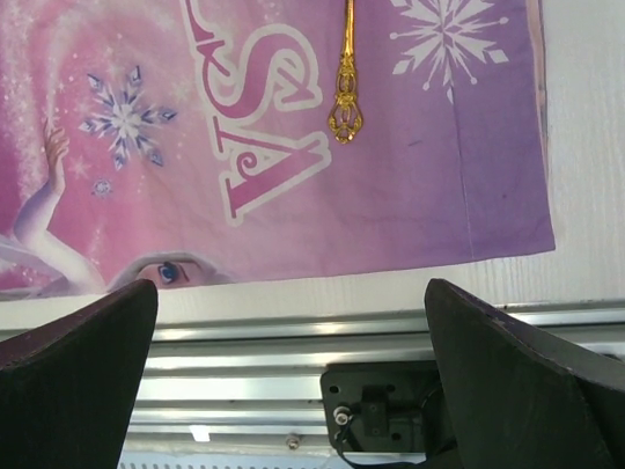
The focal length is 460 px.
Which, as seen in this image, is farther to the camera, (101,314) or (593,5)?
(593,5)

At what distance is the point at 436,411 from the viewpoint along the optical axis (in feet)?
0.935

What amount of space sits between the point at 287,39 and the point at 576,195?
192 mm

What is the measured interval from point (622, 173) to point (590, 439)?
0.242 metres

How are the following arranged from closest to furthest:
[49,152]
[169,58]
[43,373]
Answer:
[43,373] → [169,58] → [49,152]

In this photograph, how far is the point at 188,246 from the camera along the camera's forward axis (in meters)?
0.315

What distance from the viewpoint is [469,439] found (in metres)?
0.114

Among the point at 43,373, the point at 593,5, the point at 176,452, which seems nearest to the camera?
the point at 43,373

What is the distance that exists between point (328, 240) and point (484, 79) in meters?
0.133

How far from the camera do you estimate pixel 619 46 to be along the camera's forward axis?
24.0 centimetres

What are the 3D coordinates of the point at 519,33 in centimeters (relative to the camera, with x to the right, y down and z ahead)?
(11.2, -10.9, 24.4)

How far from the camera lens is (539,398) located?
0.082 m

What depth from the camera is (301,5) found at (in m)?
0.256

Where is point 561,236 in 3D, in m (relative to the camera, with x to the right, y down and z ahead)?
(0.150, 0.001, 0.275)

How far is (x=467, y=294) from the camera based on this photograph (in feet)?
0.417

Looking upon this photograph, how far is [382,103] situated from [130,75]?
0.160 m

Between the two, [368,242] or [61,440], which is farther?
[368,242]

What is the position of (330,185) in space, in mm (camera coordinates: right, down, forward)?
(11, -31, 286)

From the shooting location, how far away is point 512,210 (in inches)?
10.74

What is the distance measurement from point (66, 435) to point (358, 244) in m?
0.221

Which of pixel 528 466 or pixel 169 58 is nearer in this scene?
pixel 528 466

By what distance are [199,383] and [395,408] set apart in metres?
0.151

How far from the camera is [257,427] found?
0.357 meters
